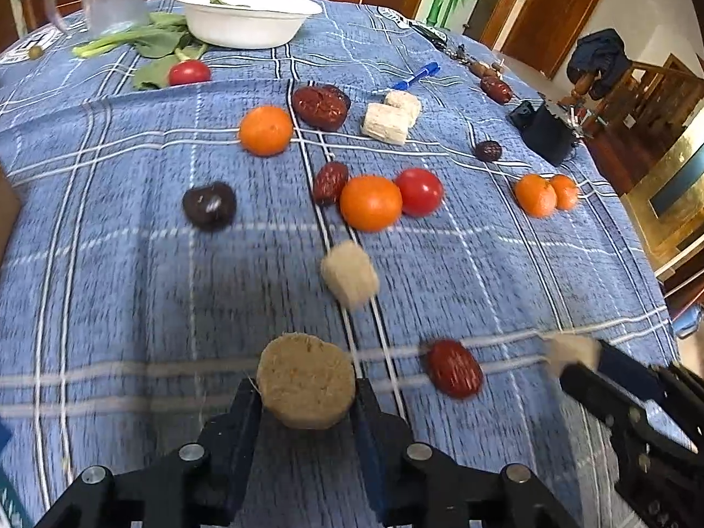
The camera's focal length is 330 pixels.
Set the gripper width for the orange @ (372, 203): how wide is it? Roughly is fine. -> 33 mm
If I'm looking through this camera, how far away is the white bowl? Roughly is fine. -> 218 mm
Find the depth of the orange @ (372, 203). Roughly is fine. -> 161 mm
